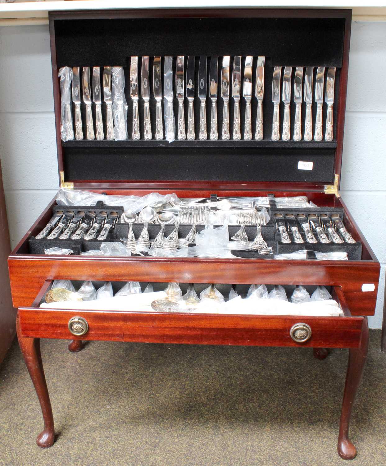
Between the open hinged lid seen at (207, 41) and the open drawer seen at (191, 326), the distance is 0.77 m.
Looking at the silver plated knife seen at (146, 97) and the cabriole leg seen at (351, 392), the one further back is the silver plated knife.
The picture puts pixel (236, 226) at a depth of 1.85 m.
